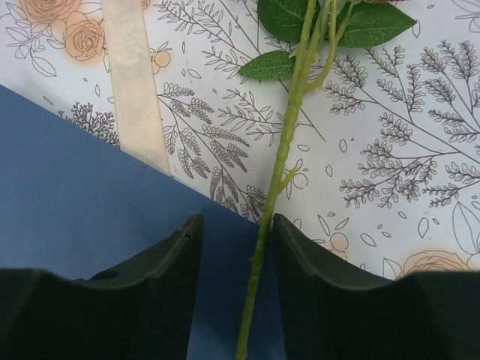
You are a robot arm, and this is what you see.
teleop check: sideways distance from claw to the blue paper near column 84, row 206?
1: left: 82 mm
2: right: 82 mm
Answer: 1: left: 82 mm
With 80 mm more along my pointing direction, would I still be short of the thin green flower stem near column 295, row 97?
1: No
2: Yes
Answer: 1: No
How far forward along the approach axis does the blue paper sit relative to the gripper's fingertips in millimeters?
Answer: 10 mm
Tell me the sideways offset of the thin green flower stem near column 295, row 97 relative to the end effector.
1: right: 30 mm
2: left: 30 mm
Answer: 1: right: 30 mm
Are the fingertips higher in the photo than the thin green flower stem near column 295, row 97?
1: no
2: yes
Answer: 1: no
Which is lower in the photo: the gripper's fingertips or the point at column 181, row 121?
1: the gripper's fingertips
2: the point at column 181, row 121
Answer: 1: the gripper's fingertips
